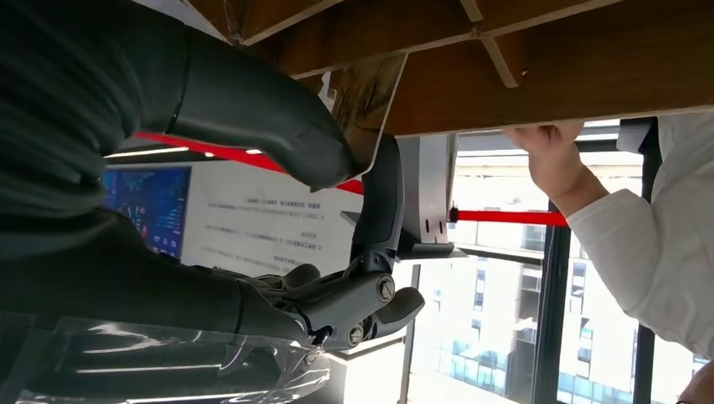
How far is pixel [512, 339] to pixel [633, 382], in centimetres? 97.8
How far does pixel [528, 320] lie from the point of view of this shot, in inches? 138.5
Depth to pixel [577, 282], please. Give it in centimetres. 325.4
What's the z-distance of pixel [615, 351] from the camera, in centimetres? 302.5
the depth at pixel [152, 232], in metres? 5.847
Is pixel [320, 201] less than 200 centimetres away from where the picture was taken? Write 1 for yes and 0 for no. 0
